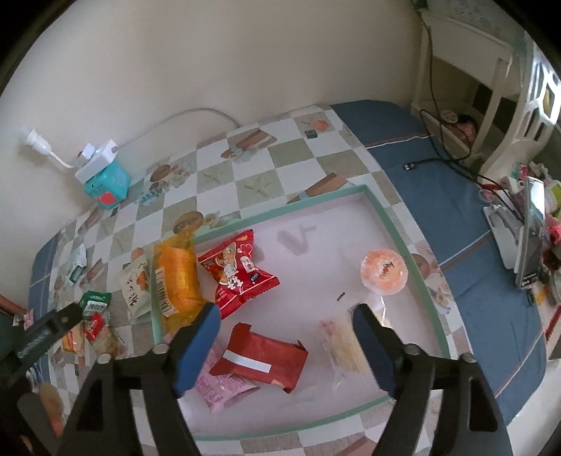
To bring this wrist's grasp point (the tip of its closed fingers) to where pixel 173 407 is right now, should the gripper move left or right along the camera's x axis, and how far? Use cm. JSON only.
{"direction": "left", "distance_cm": 3.3}

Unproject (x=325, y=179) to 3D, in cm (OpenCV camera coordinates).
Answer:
(5.9, -9.8, 29.7)

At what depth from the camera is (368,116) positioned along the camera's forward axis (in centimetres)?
36.6

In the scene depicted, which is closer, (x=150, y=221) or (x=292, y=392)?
(x=292, y=392)

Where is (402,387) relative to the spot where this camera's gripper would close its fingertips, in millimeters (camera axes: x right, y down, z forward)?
(38, 10, -77)

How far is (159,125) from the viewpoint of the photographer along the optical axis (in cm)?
32.8

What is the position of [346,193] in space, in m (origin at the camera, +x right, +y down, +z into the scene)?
(0.078, -0.068, 0.255)

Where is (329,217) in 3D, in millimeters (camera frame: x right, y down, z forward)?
(57, -38, 267)

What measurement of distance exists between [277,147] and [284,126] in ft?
0.203

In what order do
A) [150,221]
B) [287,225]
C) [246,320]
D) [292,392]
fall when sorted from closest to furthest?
1. [292,392]
2. [246,320]
3. [287,225]
4. [150,221]

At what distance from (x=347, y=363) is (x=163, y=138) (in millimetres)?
495

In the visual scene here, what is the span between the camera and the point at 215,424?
17.2cm

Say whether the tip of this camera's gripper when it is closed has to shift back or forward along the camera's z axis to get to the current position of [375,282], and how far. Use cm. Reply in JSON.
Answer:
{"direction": "forward", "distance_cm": 5.7}

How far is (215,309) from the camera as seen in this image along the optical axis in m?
0.101

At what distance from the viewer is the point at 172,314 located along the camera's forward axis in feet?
0.639

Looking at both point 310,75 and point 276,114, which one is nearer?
point 310,75

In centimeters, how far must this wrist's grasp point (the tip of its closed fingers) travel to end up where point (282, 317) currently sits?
9.9

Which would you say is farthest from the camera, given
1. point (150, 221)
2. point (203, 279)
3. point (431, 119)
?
point (431, 119)

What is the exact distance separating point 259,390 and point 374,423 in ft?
0.425

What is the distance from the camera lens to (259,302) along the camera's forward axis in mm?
231

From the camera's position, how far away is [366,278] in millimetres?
189

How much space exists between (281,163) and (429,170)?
25.2cm

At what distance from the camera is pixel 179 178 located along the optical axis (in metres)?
0.354

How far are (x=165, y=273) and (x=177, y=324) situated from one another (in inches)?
2.18

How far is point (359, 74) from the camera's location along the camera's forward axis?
1.113ft

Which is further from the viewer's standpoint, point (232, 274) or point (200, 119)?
point (200, 119)

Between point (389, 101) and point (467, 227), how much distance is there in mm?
384
